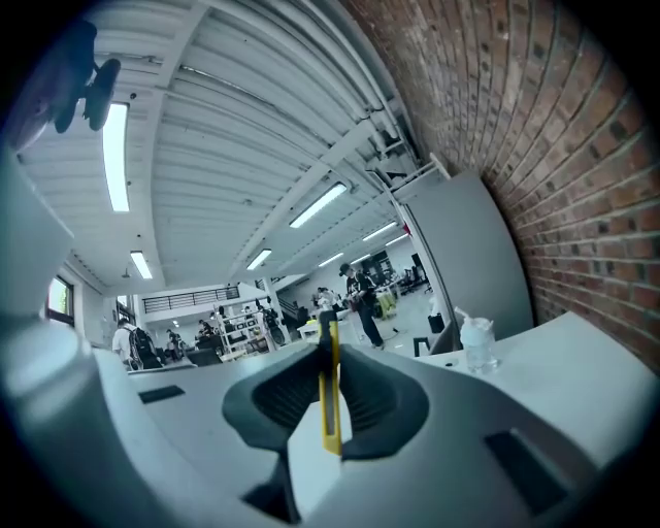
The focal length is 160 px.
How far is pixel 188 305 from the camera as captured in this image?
3.482 metres

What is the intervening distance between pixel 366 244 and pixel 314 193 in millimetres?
2530

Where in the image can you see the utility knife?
(330, 413)

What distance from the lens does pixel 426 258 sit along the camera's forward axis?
0.872 meters

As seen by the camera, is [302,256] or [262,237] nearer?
[262,237]

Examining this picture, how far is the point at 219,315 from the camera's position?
3489 millimetres

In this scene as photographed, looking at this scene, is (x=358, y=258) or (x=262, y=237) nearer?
(x=262, y=237)

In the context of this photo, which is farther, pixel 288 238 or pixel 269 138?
pixel 288 238

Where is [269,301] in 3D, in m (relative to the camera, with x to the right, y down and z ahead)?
(-1.638, 0.927, 3.964)

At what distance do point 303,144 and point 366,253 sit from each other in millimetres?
3519

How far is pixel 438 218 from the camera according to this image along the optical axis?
811 mm

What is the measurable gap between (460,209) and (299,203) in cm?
256.7

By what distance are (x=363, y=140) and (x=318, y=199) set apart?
104.4 centimetres

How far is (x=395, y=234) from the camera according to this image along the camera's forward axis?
4319 mm

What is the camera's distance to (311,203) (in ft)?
7.688

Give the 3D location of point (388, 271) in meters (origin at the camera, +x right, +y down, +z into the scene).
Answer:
(1.744, 0.142, 4.569)

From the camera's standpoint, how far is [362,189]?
9.705 feet

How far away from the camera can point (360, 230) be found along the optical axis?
171.69 inches
